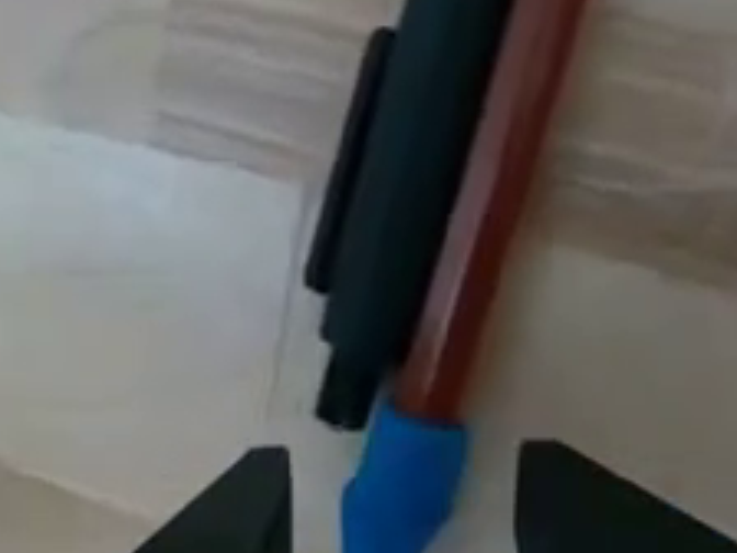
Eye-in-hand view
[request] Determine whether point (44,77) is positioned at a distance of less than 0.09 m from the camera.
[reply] no
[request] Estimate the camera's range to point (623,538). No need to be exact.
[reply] ~0.08 m
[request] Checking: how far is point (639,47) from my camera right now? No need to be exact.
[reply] ~0.10 m
